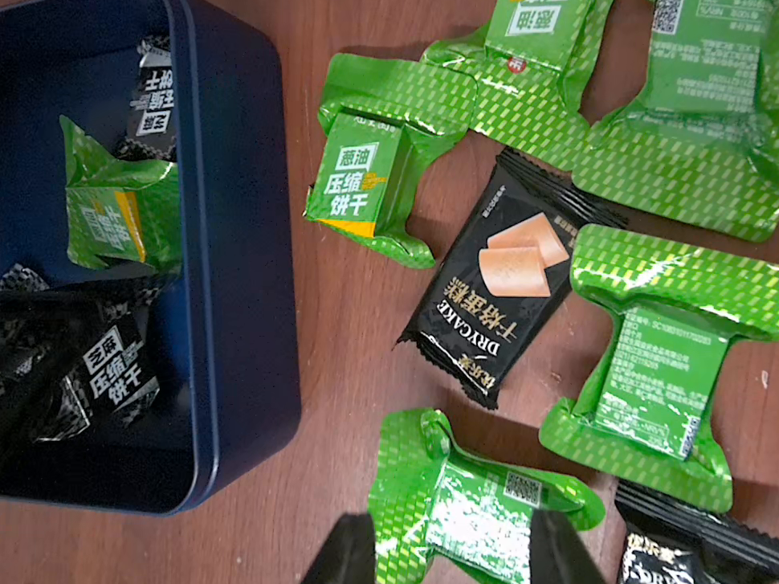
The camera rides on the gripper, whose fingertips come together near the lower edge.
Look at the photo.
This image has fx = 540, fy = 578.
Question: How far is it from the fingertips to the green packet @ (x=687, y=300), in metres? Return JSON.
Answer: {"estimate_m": 0.119}

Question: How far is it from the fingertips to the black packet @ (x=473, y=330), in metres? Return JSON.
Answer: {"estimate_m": 0.105}

